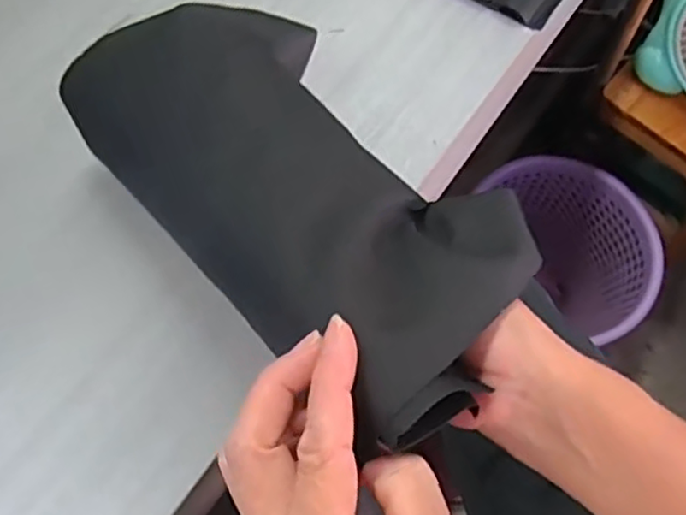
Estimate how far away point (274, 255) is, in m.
0.321
